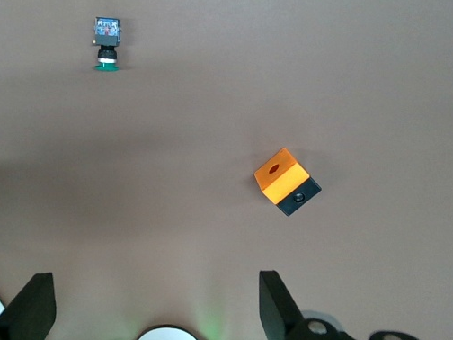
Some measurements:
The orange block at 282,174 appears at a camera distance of 54.5 cm.
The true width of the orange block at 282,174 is 7.1 cm.
